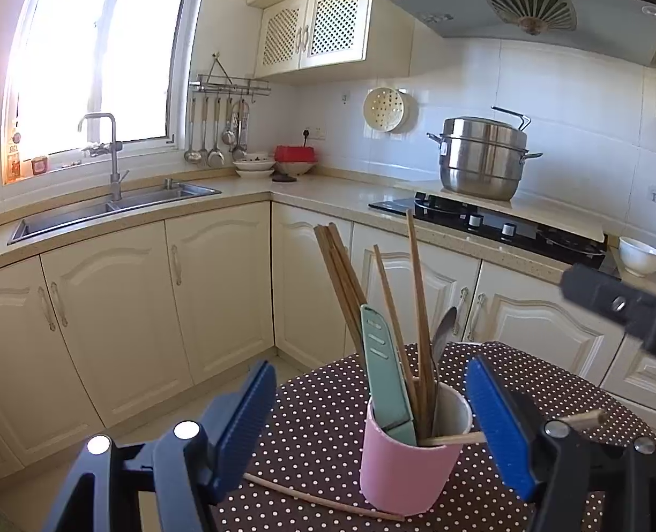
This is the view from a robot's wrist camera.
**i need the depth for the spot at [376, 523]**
Maybe 225 mm.

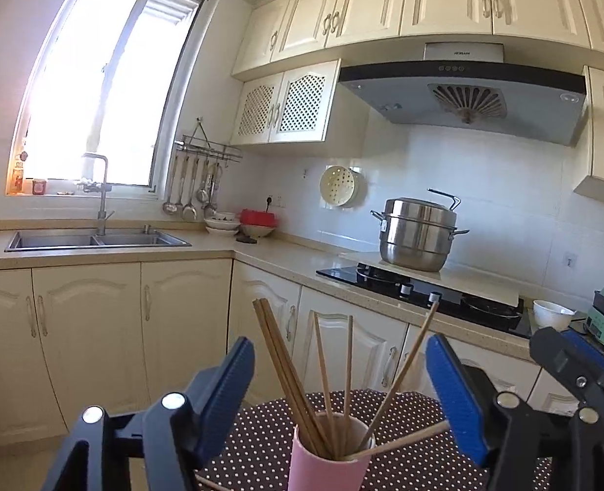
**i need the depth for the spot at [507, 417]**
Maybe 57 mm.

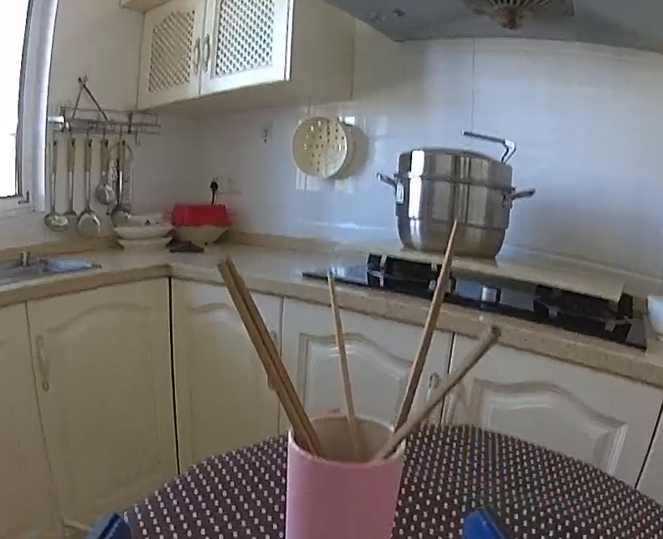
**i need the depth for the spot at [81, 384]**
Maybe 1133 mm.

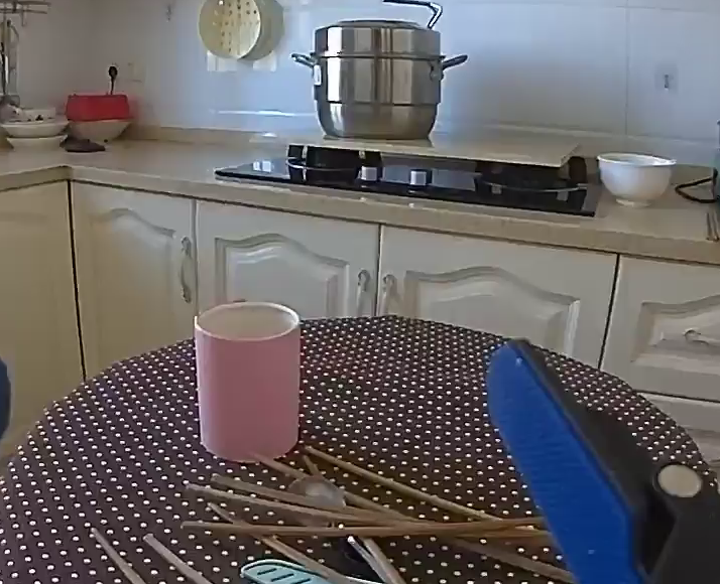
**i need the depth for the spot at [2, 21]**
Maybe 1607 mm.

